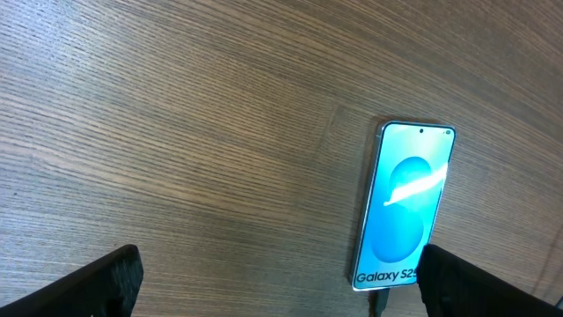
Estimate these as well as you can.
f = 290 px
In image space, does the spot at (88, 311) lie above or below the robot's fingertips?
below
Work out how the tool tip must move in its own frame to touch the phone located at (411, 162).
right: 10.3 cm / down: 2.9 cm / forward: 13.1 cm
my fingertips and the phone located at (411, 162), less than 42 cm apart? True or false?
true
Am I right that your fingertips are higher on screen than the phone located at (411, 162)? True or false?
false
